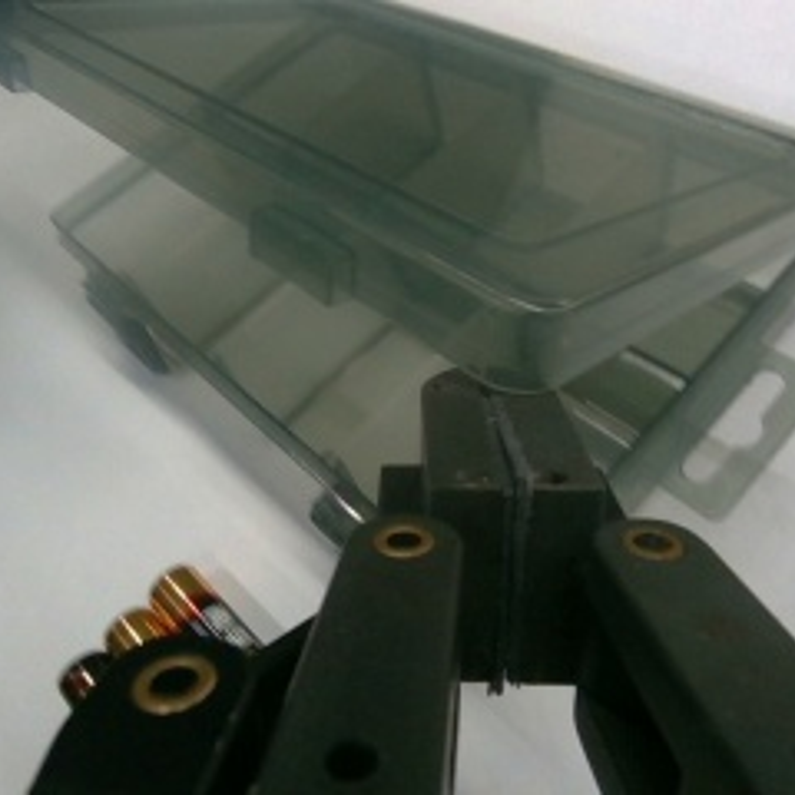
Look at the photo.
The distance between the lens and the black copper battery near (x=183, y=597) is 18.0 cm.
